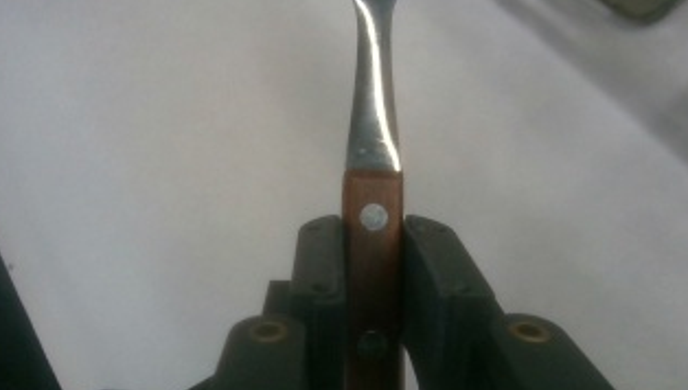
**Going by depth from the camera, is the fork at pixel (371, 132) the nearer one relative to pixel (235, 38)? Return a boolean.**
true

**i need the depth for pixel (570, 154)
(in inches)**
about 6.6 inches

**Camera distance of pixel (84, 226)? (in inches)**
about 7.6 inches

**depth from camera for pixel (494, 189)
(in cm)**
about 16.9 centimetres

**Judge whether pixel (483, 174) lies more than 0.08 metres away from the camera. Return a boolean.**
true

